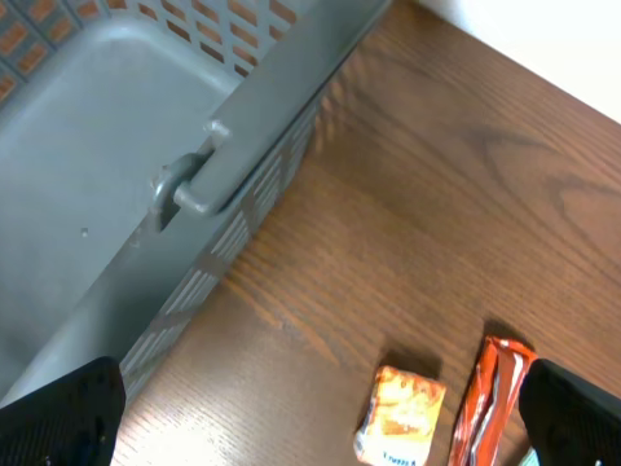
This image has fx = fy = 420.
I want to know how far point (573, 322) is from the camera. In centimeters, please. The depth is 37.3 centimeters.
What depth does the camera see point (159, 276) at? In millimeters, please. About 147 millimeters from the camera.
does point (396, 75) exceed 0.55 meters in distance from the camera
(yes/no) No.
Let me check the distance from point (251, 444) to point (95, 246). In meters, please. Just about 0.202 meters.
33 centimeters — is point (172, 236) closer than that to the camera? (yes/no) Yes.
